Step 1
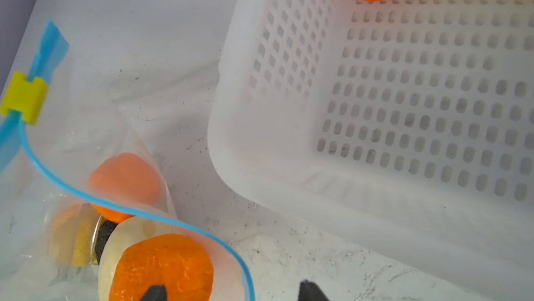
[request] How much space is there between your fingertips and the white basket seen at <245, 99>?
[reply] ~0.106 meters.
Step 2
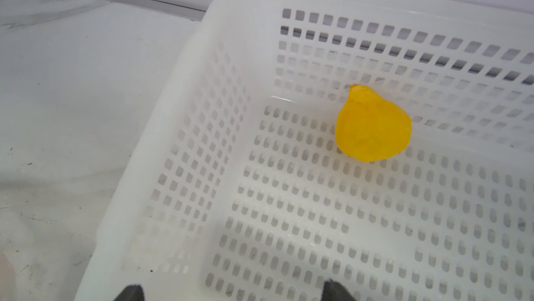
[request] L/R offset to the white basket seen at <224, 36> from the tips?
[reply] 0.001 meters left.
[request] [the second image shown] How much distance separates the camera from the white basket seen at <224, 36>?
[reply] ~0.205 meters.
